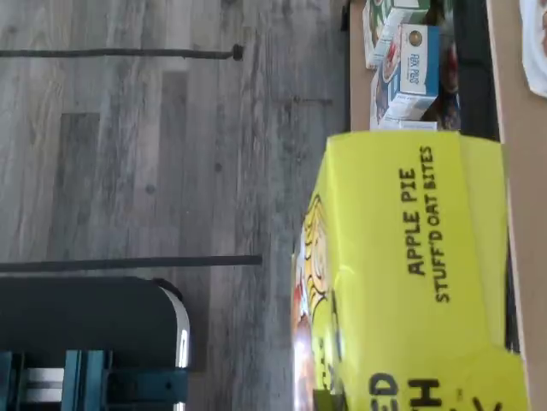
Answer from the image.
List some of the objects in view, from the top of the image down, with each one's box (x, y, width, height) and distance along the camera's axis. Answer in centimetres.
1. green and white box: [362, 0, 68, 68]; 90.9 cm
2. blue and white box: [370, 24, 70, 105]; 82.5 cm

